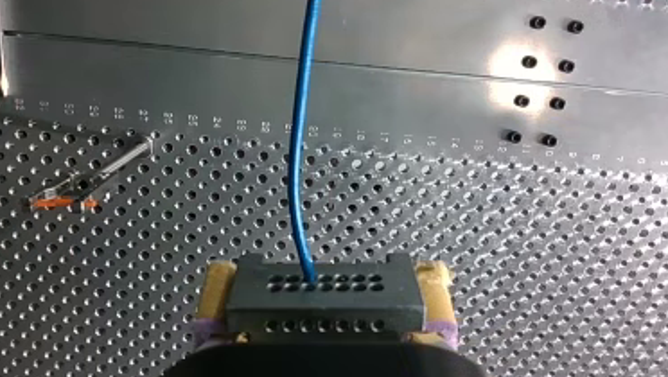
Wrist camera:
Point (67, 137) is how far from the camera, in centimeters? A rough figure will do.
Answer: 45 cm
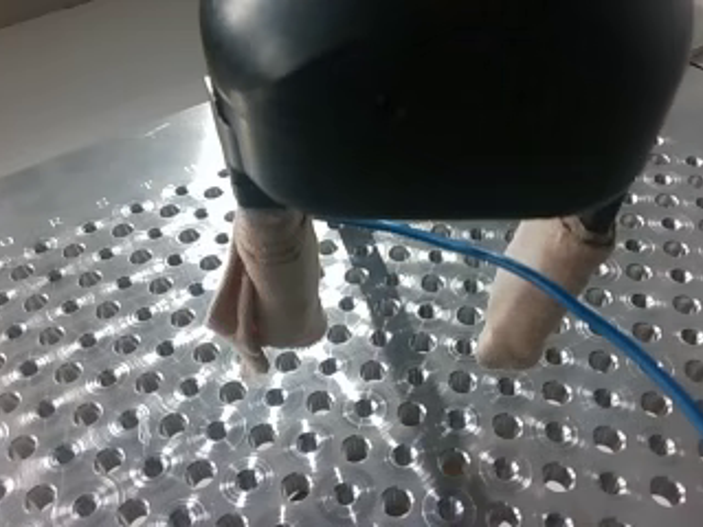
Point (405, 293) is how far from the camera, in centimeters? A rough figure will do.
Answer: 23 cm
